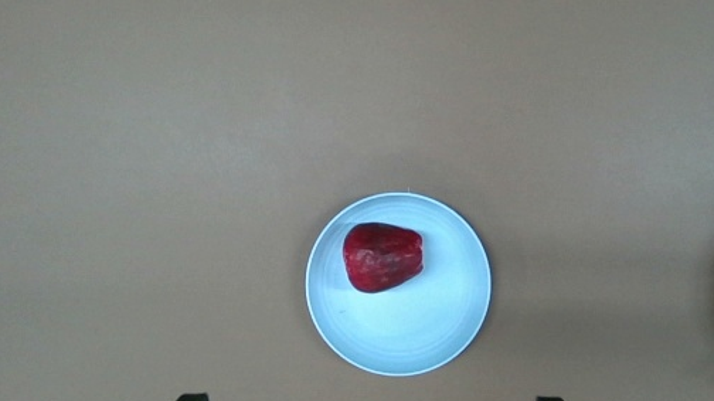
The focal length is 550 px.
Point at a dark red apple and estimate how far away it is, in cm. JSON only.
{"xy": [381, 254], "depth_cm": 53.1}
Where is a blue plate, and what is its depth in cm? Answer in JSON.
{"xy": [407, 329], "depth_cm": 61.0}
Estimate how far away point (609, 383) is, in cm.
62.2
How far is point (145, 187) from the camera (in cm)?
61.1
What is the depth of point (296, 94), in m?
0.605
